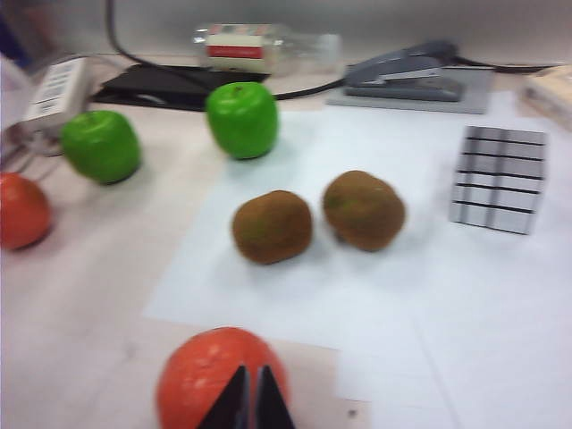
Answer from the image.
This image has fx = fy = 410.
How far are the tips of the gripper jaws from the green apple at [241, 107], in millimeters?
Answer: 345 millimetres
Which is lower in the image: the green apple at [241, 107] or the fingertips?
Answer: the fingertips
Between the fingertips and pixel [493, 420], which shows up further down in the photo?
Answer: pixel [493, 420]
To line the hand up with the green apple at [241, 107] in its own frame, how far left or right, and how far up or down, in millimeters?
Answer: left: 48 millimetres and down: 41 millimetres
